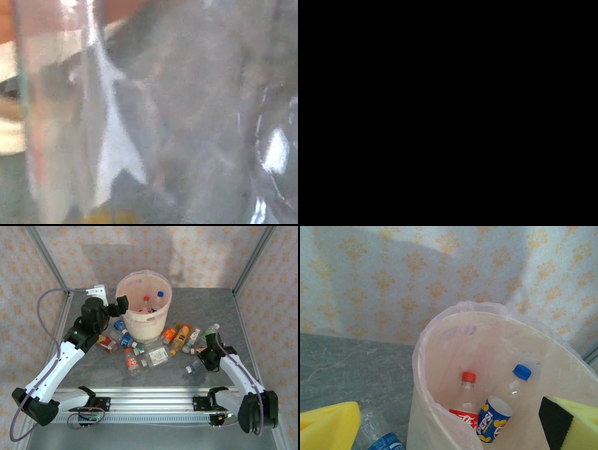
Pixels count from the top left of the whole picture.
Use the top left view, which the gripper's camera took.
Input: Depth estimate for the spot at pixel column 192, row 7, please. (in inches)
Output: 5.1 in
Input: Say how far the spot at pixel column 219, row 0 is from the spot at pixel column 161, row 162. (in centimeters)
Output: 6.0 cm
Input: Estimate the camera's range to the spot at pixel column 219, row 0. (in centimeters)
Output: 12.6 cm
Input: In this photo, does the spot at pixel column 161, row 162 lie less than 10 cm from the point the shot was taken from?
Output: no
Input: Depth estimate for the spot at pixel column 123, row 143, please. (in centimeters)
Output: 15.7 cm
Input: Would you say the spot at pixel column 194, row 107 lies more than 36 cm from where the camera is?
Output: no
